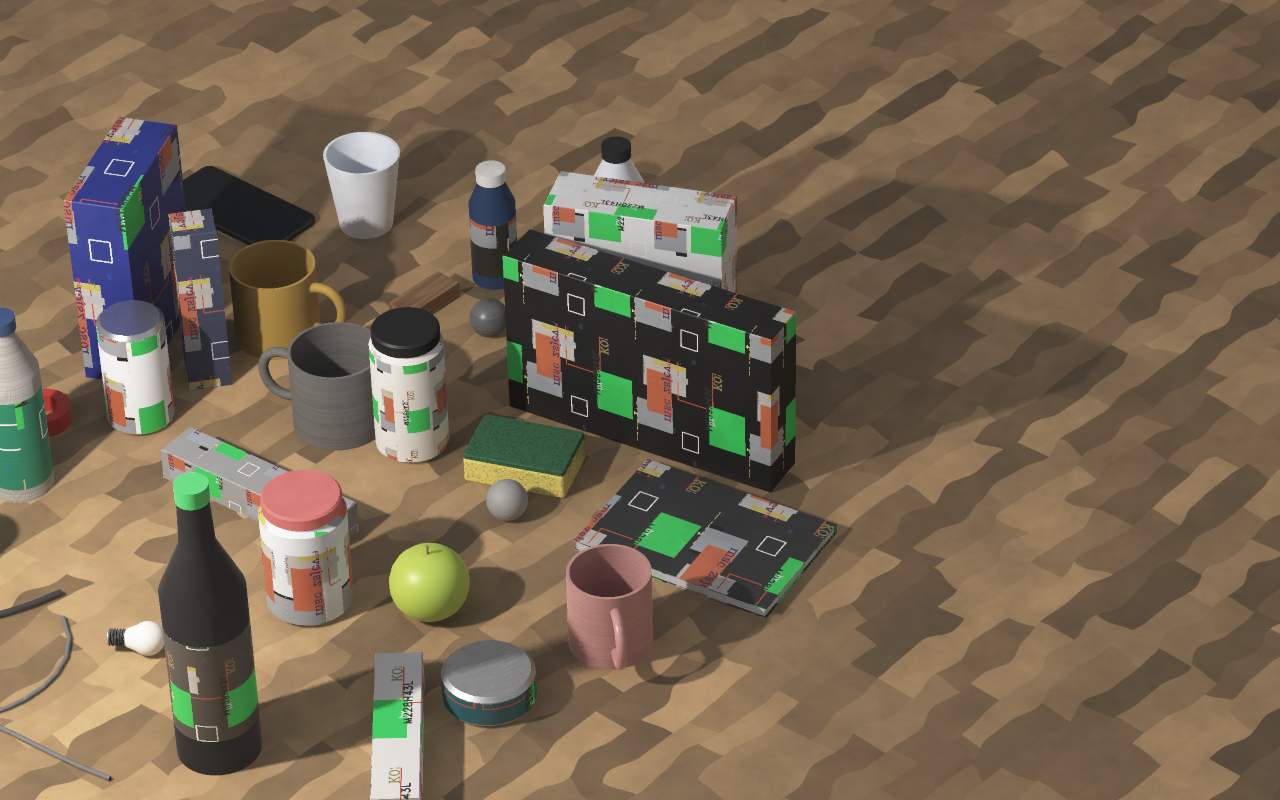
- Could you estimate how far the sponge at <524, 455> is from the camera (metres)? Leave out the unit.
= 3.86
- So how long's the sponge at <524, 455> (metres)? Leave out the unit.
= 0.11
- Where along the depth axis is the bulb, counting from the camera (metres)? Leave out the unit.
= 3.67
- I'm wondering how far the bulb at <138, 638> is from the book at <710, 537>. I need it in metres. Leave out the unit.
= 0.54
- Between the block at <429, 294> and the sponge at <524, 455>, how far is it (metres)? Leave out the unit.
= 0.30
